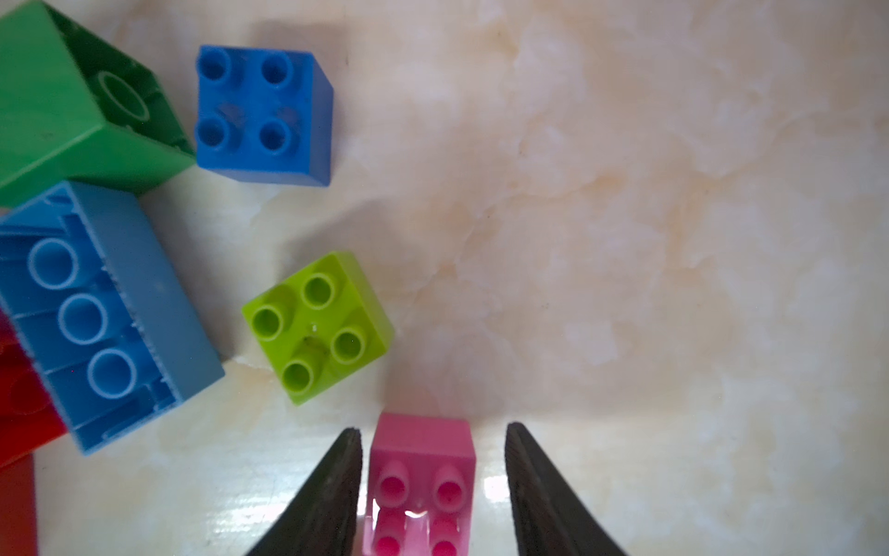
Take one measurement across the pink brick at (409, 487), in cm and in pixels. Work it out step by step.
Physical size ≈ 3.2 cm
Edge pixels: (367, 483), (473, 493)
Size in the image = √((473 − 367)² + (493 − 483)²) = 106 px
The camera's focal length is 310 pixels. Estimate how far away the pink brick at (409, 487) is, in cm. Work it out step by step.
Distance from the camera = focal length × physical size / size in the image = 310 × 3.2 / 106 = 9.4 cm
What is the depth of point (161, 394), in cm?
9.0
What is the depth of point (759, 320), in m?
0.112
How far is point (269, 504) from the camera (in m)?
0.112
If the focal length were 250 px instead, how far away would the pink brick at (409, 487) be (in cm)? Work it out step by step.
Distance from the camera = focal length × physical size / size in the image = 250 × 3.2 / 106 = 7.5 cm
